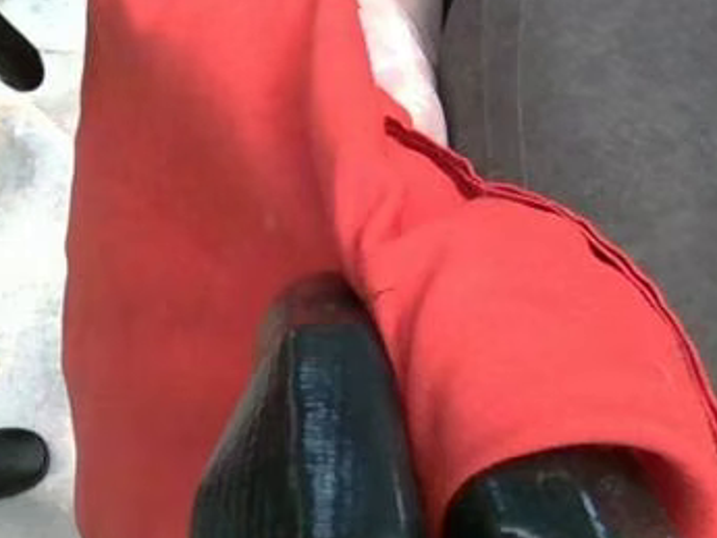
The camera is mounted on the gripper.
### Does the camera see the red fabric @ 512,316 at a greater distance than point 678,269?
no

